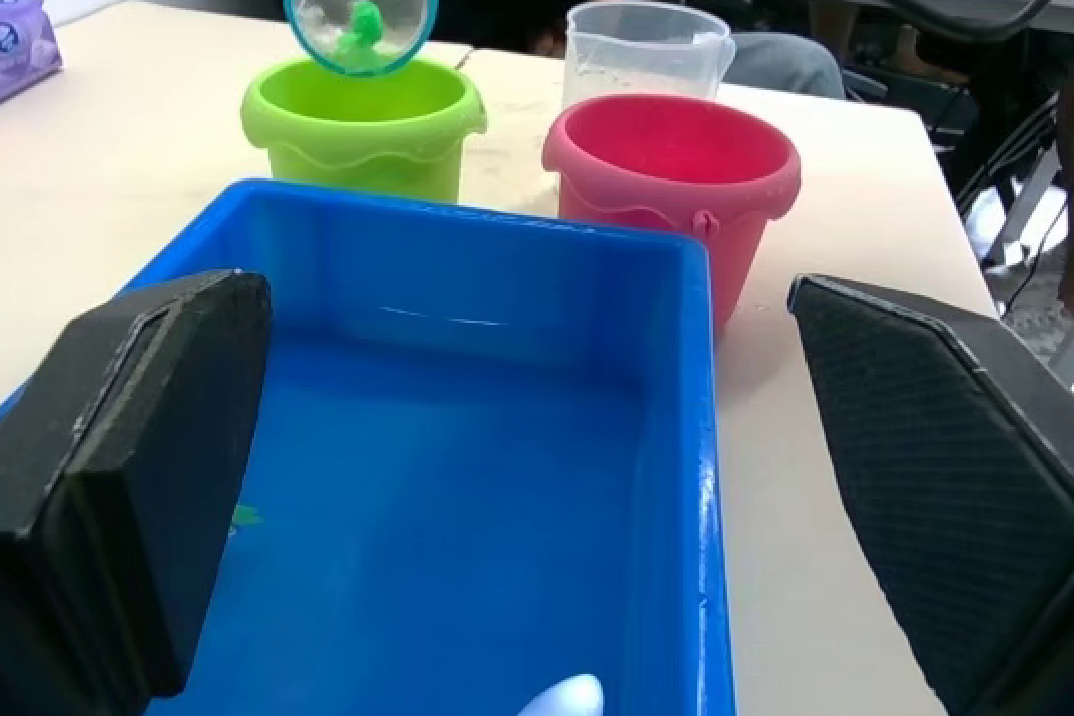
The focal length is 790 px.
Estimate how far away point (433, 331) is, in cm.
32.9
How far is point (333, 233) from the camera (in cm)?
31.6
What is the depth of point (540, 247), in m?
0.30
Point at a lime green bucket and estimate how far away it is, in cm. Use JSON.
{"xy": [391, 133], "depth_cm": 33.3}
